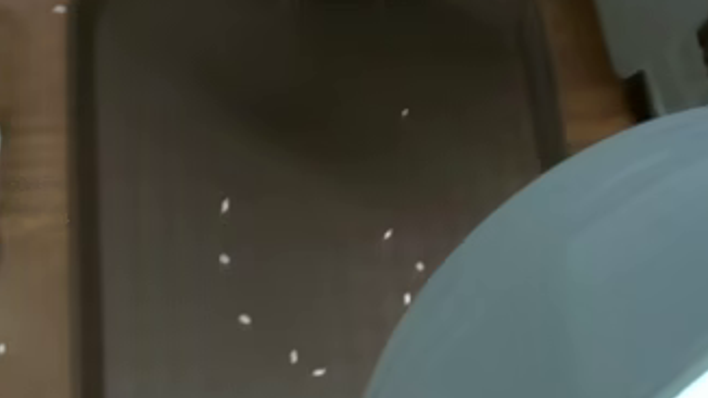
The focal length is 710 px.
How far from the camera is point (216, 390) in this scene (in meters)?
0.39

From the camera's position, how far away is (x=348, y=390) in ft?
1.31

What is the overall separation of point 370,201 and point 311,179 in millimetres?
38

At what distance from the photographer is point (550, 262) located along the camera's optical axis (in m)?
0.07

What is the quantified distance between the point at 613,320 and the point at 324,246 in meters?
0.36

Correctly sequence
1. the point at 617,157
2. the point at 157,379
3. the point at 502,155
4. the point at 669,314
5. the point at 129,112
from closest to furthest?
the point at 669,314 < the point at 617,157 < the point at 157,379 < the point at 129,112 < the point at 502,155

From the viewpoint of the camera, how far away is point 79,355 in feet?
1.26

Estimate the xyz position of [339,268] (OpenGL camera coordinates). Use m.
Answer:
(-0.008, -0.041, -0.418)

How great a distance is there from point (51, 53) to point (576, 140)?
335 mm

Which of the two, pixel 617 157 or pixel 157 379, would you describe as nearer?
pixel 617 157

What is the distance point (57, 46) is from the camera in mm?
428

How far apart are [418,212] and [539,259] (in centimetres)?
35.8

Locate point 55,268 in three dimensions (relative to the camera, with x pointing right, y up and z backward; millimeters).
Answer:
(-166, -39, -394)

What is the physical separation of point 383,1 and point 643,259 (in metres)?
0.43

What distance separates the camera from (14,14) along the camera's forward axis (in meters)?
0.43

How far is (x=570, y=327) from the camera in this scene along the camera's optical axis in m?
0.07

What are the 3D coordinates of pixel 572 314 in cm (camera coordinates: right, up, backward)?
(2.1, -1.1, -6.7)

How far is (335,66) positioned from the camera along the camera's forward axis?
452 mm

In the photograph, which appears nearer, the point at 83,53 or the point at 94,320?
the point at 94,320

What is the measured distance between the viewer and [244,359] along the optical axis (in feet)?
1.30

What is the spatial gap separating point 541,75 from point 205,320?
10.65 inches

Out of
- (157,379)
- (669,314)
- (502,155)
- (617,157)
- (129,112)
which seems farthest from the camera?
(502,155)
